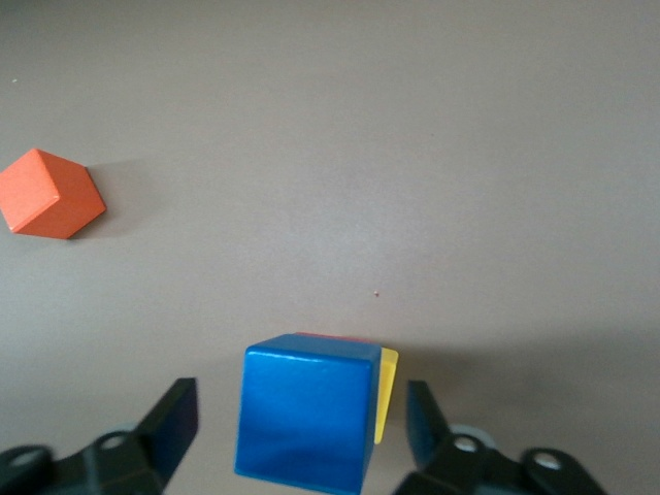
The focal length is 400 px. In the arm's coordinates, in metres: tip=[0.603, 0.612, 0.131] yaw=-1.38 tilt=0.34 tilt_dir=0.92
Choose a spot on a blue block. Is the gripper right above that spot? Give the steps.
Blue block: at (306, 418)
Where the gripper would land: (306, 394)
Error right in the picture ≈ 0.003 m
Error up in the picture ≈ -0.007 m
Picture right, in the arm's axes = (cos(yaw), sin(yaw)) = (cos(-1.38), sin(-1.38)) = (0.190, -0.982)
Picture up, in the arm's axes = (-sin(yaw), cos(yaw)) = (0.982, 0.190)
Move = error right · picture right + error up · picture up = 0.003 · (0.190, -0.982) + (-0.007) · (0.982, 0.190) = (-0.006, -0.004) m
New position = tip + move = (0.603, 0.612) + (-0.006, -0.004) = (0.597, 0.608) m
Length of the move = √((-0.006)² + (-0.004)²) = 0.007 m
Lined up (within 0.02 m)? 0.007 < 0.02, so yes
